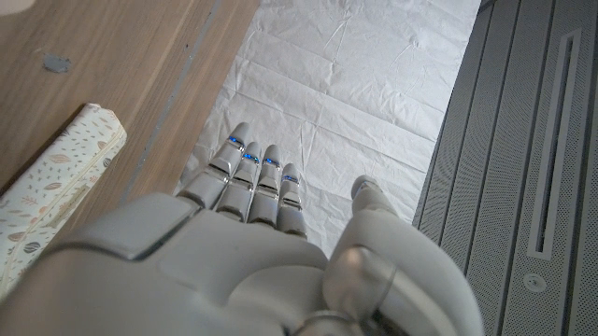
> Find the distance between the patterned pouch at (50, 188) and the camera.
Its depth is about 20.8 cm.
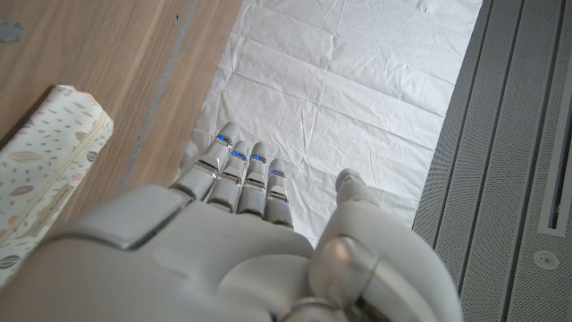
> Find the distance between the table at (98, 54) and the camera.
Its depth is about 20.5 cm.
